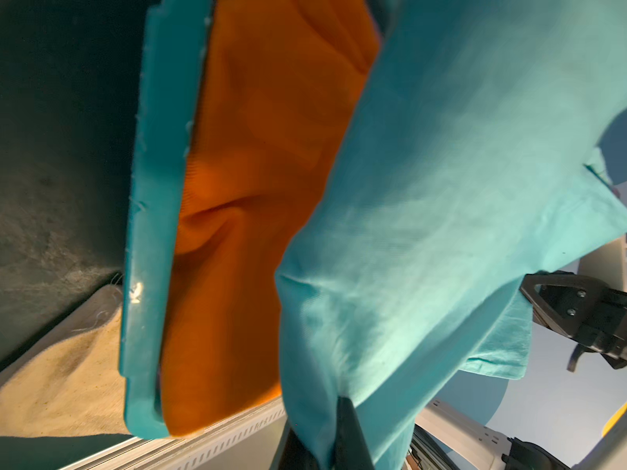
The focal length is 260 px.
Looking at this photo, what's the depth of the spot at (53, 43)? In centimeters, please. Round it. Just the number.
14

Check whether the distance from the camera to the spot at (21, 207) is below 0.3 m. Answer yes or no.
yes

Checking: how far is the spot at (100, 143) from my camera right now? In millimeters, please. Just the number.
172

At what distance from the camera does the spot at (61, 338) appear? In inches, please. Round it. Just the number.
8

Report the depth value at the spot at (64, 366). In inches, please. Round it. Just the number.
8

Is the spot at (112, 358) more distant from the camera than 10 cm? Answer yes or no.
yes

